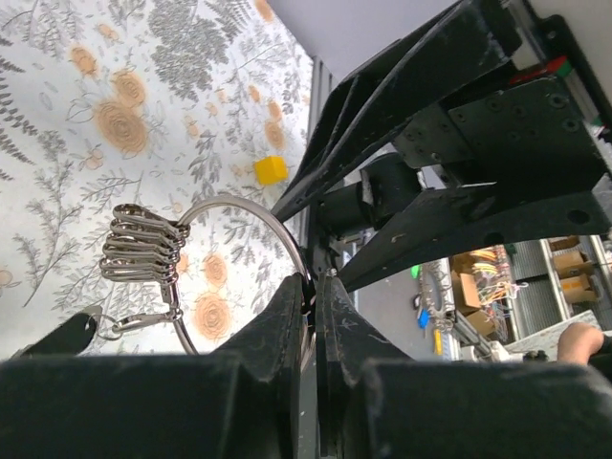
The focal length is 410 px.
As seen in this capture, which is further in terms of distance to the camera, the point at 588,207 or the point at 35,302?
the point at 35,302

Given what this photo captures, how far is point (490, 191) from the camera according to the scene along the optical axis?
17.2 centimetres

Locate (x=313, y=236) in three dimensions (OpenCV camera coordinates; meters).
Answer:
(0.009, 0.009, 0.514)

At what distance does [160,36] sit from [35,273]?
0.264 meters

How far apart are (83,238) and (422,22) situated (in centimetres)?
61.0

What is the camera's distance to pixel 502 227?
16.0 cm

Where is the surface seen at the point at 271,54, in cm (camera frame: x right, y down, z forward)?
(-4.9, -24.6, 58.1)

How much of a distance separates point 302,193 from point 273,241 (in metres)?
0.283

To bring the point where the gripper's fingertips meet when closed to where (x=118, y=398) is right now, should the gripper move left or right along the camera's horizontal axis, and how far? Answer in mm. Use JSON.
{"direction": "left", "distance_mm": 17}

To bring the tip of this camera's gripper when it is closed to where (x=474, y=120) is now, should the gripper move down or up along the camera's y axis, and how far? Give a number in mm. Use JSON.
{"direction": "up", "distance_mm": 64}

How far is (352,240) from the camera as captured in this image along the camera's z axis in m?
0.580

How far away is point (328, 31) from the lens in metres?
0.674

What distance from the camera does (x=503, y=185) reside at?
0.168 m

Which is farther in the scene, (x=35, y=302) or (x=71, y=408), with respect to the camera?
(x=35, y=302)

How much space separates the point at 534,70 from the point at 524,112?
0.048 ft

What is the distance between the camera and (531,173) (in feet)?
0.527

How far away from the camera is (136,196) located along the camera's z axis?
329 mm

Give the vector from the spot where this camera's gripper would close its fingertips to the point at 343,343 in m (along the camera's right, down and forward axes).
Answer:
(0.004, 0.003, -0.067)

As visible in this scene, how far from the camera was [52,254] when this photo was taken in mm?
263

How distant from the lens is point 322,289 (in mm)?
121

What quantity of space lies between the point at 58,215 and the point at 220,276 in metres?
0.143

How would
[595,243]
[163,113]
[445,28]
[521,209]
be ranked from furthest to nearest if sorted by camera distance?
[595,243] → [163,113] → [521,209] → [445,28]

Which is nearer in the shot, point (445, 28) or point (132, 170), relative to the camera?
point (445, 28)

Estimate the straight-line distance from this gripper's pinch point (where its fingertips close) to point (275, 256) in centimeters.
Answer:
30.6

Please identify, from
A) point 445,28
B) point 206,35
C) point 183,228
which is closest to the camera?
point 445,28

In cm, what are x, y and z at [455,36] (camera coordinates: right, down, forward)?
(4.6, -6.0, 12.5)

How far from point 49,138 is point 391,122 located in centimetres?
24.6
